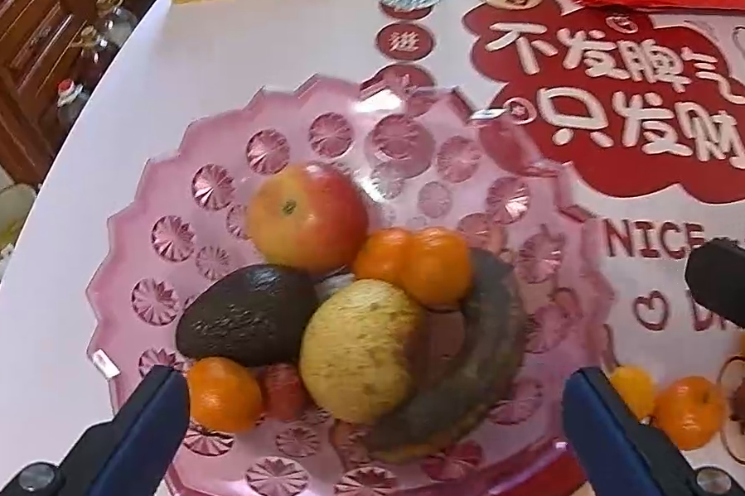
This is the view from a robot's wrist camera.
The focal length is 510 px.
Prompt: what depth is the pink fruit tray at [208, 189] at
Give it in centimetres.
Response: That's 31.3 cm.

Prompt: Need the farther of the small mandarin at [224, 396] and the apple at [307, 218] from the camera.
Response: The apple lies farther out.

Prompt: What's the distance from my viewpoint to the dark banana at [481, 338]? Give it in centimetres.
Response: Roughly 24.0 cm from the viewpoint.

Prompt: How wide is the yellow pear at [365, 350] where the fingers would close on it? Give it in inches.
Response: It measures about 2.1 in.

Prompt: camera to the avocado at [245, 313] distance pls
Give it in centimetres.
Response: 25.1 cm, roughly.

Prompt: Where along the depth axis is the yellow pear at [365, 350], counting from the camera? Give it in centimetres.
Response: Maybe 22.9 cm.

